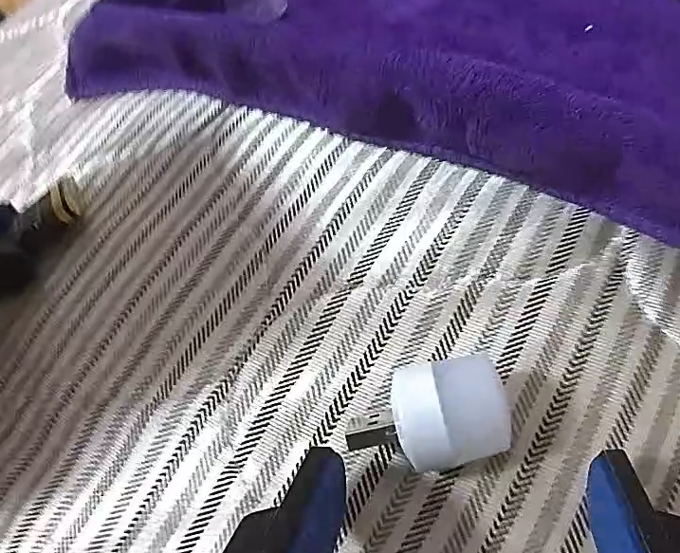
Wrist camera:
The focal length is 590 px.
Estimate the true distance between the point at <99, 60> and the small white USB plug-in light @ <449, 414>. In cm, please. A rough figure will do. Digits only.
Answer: 22
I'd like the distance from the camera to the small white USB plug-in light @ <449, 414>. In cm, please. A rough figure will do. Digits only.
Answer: 11
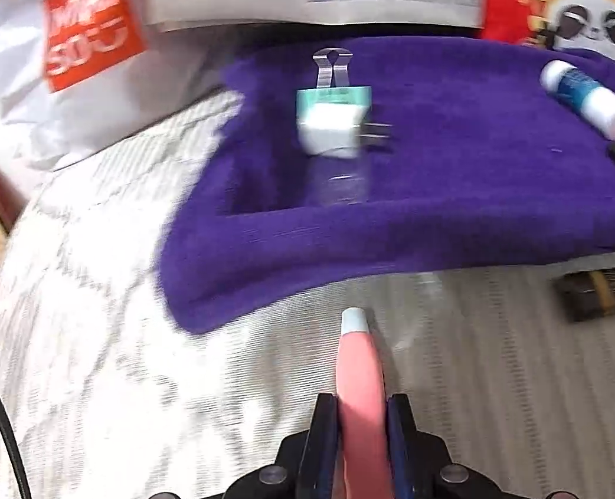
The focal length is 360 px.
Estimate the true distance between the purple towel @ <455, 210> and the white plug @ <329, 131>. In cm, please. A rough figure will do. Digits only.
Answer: 9
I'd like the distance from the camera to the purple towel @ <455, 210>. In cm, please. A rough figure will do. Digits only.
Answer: 12
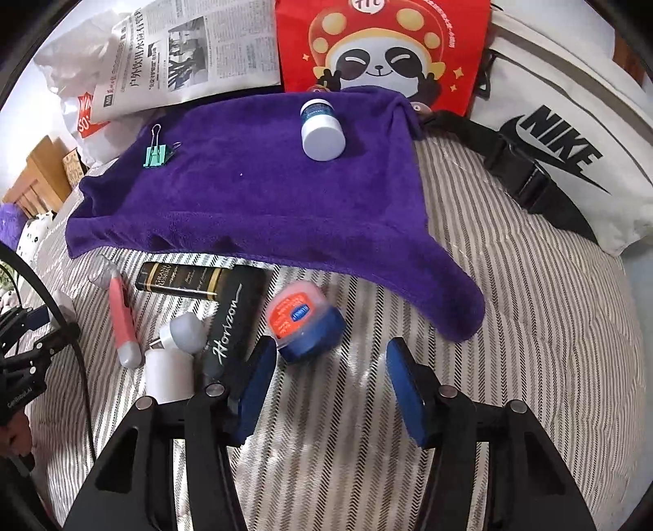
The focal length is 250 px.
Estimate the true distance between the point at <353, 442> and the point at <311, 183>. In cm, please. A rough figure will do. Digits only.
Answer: 18
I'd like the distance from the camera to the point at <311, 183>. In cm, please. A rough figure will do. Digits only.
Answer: 19
